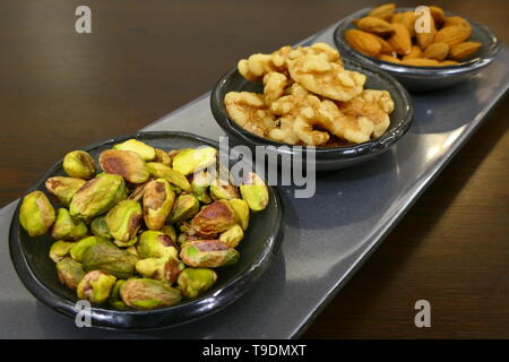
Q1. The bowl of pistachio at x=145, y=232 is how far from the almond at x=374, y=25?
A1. 19.5 cm

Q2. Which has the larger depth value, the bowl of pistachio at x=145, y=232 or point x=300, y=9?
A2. Point x=300, y=9

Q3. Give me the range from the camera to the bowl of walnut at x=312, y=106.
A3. 30.9 cm

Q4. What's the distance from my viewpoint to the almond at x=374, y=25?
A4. 40.0 cm

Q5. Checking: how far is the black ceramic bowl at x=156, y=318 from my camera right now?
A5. 24.0 cm

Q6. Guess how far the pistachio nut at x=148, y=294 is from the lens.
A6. 24.3 cm

